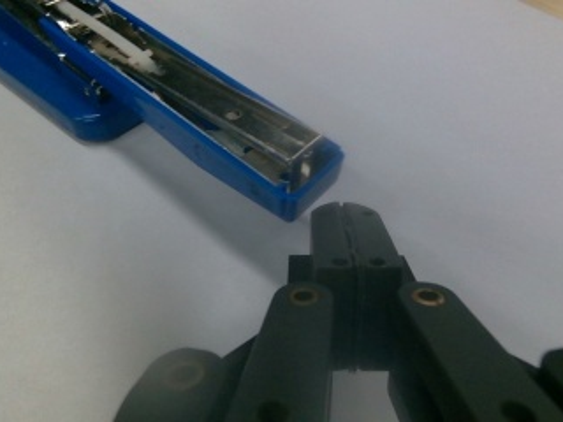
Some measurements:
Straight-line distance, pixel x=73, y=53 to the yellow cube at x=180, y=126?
not in view

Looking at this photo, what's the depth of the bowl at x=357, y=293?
bowl not visible

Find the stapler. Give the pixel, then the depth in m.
x=199, y=113, 0.111 meters

